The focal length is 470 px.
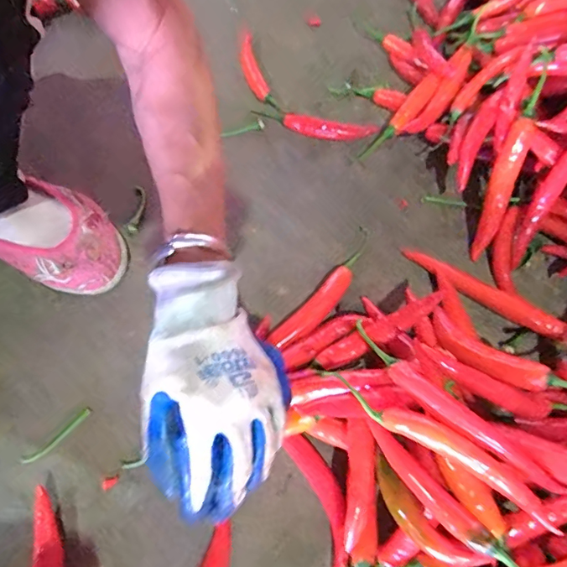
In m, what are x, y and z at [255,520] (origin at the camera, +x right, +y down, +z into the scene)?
(-0.023, 0.190, 0.380)

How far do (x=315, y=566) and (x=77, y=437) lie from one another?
22.7 centimetres

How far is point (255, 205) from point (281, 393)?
24.0 cm

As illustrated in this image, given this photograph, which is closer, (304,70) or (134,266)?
(134,266)

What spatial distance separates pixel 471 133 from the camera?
45.9 cm

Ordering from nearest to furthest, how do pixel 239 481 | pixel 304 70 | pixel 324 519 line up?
pixel 239 481
pixel 324 519
pixel 304 70

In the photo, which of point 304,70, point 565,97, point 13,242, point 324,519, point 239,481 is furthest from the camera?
point 304,70

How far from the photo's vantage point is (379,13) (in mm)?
602

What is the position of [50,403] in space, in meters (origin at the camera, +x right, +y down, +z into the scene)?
(-0.211, 0.108, 0.429)

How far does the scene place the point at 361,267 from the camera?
0.466 meters

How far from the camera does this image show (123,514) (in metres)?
0.390

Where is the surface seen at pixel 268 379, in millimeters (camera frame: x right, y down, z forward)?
(-10, 62, 307)

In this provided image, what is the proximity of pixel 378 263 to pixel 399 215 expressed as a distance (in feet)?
0.195

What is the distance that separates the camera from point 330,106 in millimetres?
552

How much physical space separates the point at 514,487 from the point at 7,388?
0.424 meters

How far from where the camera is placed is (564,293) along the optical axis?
44.7 centimetres

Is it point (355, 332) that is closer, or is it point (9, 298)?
point (355, 332)

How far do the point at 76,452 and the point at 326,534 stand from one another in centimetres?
22.2

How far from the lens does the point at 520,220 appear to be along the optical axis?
441mm

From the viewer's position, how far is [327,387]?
14.78 inches

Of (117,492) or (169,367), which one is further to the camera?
(117,492)

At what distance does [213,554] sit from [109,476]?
11.1 centimetres

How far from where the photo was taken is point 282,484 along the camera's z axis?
1.281 ft
